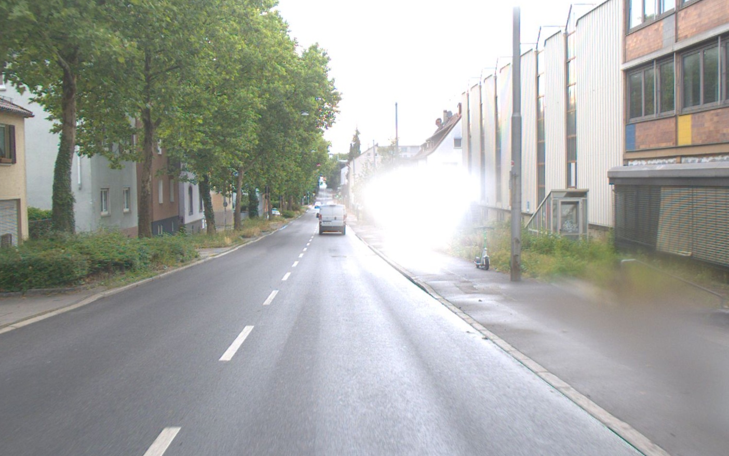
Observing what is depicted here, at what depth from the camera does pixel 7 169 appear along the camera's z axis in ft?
100

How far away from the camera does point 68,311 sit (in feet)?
46.0

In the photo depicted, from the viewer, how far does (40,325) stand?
12198mm

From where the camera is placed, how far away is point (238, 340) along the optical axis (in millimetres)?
10754

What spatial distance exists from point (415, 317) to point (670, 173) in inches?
675

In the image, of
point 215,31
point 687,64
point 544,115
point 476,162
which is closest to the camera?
point 687,64

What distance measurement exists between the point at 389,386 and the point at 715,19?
21.7 m

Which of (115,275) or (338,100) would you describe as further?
(338,100)

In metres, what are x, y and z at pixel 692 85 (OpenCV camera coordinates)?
(11.02, -4.54, 28.15)

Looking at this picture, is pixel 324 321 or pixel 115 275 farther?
pixel 115 275

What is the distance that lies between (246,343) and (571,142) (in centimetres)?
3309

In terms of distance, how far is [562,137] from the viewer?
139 feet

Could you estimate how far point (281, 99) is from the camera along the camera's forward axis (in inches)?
2118

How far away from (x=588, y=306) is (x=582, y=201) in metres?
20.0

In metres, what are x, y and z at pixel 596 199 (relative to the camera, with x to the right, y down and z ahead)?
(10.26, -1.21, 37.08)

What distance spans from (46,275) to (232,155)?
3111 cm

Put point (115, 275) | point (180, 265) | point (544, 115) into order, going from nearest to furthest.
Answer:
point (115, 275)
point (180, 265)
point (544, 115)

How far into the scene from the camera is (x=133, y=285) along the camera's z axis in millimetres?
18589

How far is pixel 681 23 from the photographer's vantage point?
91.3 feet

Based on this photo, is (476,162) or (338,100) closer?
(476,162)

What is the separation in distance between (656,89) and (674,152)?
15.2 ft

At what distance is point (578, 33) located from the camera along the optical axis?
128ft

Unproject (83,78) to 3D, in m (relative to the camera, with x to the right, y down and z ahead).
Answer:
(-7.61, -3.85, 22.58)
